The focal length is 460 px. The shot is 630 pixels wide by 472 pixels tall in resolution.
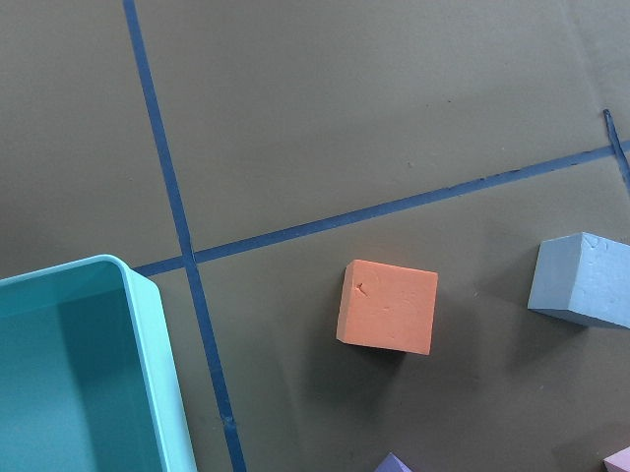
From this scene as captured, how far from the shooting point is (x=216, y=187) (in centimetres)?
39.5

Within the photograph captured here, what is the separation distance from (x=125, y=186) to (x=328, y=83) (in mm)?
200

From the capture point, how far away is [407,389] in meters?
0.38

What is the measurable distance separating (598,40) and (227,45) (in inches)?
13.97

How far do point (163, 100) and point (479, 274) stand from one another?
12.46 inches

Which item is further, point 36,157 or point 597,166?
point 597,166

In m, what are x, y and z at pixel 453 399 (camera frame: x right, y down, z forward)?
(0.115, 0.135, 0.383)

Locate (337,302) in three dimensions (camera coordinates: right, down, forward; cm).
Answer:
(1.8, 5.4, 38.8)

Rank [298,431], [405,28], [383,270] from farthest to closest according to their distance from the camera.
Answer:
[405,28] → [298,431] → [383,270]

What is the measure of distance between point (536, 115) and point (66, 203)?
0.43 metres

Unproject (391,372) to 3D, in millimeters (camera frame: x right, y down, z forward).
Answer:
(63, 112, 383)

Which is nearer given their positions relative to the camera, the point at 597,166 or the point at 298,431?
the point at 298,431

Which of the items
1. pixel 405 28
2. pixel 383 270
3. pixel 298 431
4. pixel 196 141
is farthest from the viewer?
pixel 405 28

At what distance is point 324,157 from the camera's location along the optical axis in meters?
0.41

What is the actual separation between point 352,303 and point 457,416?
14.6 centimetres

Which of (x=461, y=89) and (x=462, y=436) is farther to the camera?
(x=461, y=89)

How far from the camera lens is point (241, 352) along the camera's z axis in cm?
37.7

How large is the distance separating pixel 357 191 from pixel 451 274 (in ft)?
0.36

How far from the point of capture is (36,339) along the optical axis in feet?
1.20

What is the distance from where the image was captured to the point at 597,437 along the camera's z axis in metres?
0.39

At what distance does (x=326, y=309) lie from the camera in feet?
1.27

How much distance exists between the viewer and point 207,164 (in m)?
0.40

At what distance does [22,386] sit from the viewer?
1.177 ft
